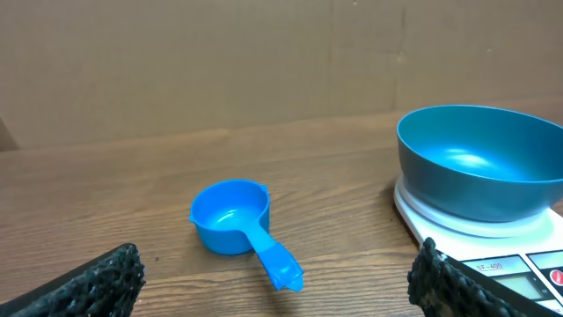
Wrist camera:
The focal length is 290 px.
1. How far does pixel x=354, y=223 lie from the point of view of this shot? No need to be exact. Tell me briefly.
341 mm or so.
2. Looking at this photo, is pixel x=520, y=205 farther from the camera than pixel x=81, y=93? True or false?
false
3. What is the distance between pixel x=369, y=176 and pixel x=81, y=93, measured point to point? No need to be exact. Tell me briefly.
Roughly 554 mm.
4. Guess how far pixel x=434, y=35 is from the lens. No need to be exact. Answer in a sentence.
Pixel x=434, y=35 sits about 565 mm away.
